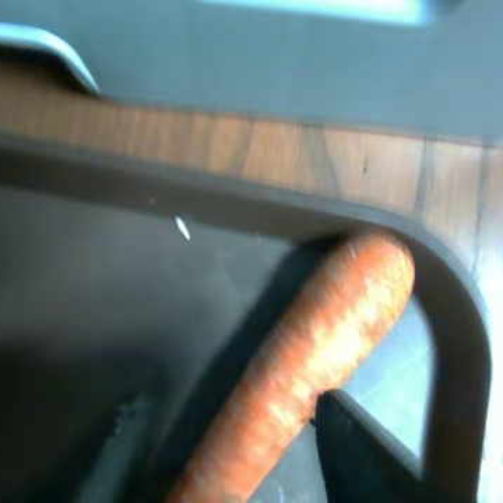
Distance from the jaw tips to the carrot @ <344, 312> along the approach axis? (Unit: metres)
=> 0.03 metres forward.
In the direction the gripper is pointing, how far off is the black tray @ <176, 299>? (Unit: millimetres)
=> Approx. 58 millimetres.
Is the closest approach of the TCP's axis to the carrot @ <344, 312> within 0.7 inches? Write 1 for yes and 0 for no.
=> 0
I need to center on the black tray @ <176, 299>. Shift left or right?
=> Left, judging by the image.
